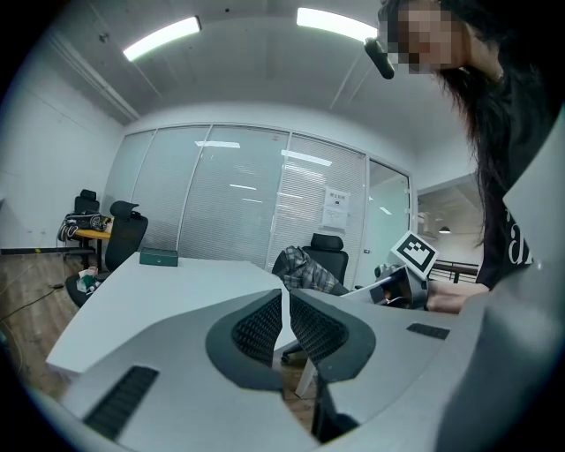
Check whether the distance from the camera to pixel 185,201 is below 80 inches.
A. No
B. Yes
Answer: B
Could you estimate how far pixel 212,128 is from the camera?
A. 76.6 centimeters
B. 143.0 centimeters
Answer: B
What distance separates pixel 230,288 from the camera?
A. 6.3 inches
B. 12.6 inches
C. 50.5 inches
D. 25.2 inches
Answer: D
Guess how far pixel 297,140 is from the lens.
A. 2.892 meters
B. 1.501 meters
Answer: B
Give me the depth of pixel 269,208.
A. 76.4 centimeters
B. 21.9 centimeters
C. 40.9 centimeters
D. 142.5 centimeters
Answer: D
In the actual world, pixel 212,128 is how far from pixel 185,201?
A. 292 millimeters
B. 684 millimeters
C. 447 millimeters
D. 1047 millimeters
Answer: D
